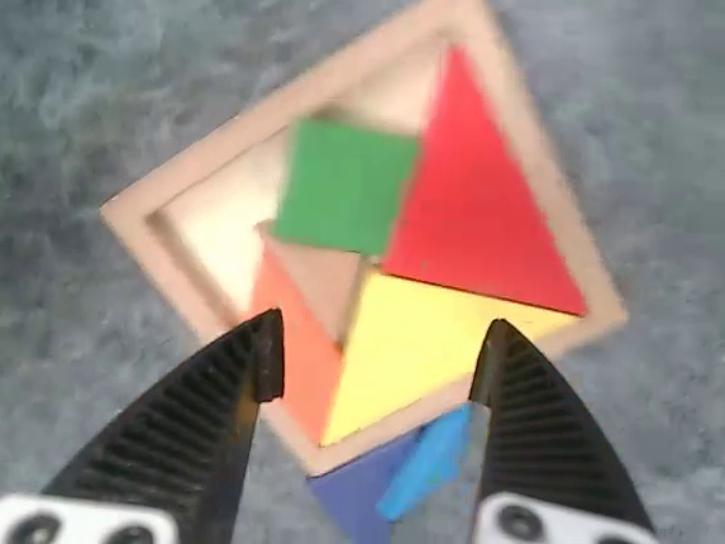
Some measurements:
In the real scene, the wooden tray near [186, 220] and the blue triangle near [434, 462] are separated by 12.1 cm, point to point.
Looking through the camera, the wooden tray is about 18.2 cm away.
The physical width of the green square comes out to 3.4 cm.
